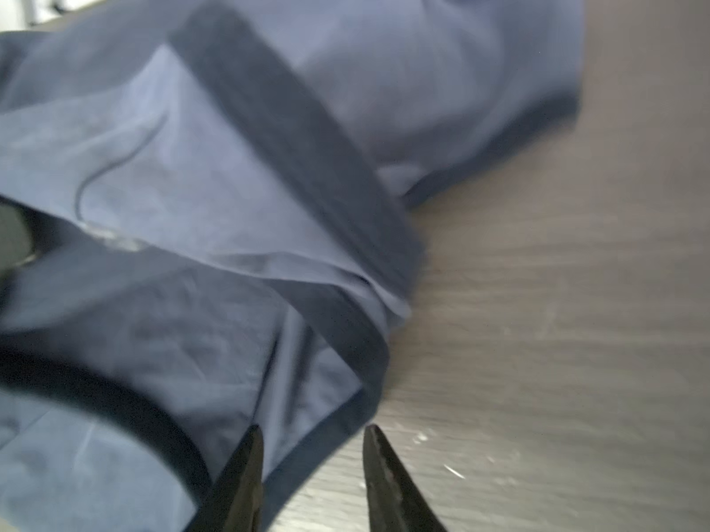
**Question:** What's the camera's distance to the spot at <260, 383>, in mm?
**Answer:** 165 millimeters

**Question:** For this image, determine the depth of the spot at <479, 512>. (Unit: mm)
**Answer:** 135 millimeters

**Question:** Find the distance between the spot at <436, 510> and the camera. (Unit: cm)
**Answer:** 13.7 centimeters

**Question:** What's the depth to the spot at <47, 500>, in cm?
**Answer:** 16.3 centimeters

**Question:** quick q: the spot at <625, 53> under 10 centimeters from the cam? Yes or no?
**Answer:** No

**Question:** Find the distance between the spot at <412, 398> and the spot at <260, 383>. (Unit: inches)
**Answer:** 3.3 inches

